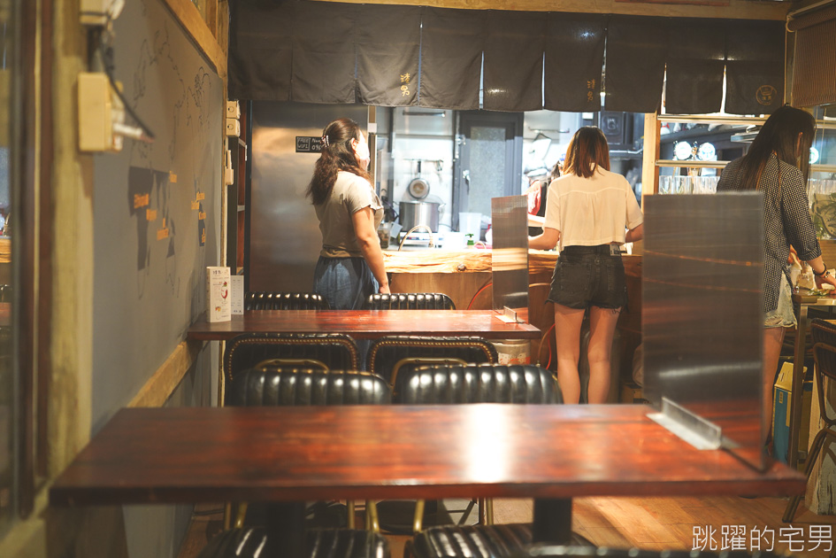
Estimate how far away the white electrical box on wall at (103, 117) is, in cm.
151.4
